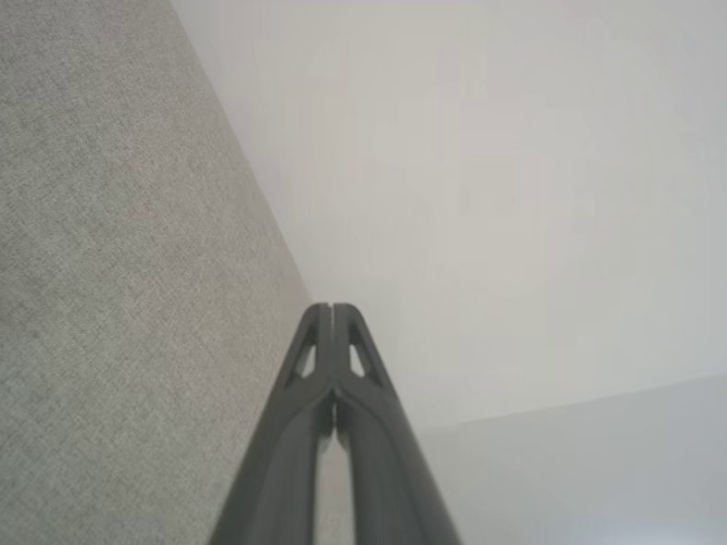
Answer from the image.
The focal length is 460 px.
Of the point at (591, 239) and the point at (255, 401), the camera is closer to the point at (255, 401).
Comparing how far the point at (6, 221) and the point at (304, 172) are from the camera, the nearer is the point at (6, 221).
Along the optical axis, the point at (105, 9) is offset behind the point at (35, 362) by 7.8 cm.
